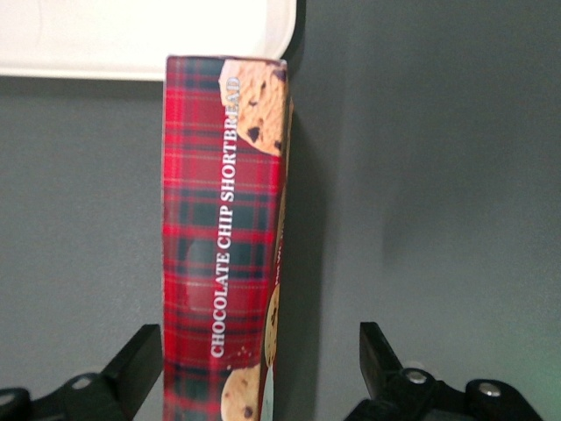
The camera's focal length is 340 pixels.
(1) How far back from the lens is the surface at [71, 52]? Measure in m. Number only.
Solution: 0.184
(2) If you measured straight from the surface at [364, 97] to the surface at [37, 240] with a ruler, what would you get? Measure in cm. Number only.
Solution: 20.6
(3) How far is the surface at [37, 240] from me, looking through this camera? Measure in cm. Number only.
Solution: 19.9
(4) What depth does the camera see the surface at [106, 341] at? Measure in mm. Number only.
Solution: 206
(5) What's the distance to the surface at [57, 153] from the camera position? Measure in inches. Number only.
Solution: 7.6
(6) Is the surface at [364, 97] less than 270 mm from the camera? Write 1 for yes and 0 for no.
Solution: 1
